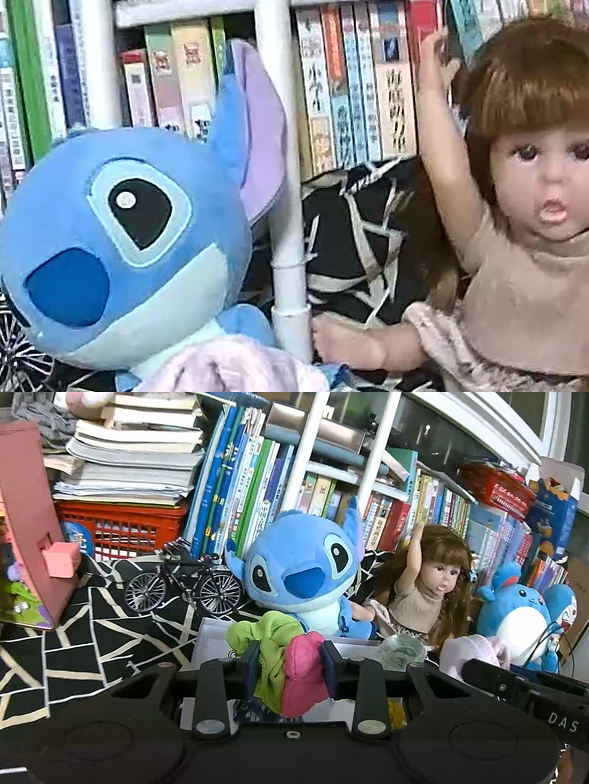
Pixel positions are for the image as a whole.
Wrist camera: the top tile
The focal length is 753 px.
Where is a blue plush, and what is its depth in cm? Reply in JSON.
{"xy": [119, 254], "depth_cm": 35.6}
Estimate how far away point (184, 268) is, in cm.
36.4
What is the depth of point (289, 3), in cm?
42.7
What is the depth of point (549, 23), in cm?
32.4
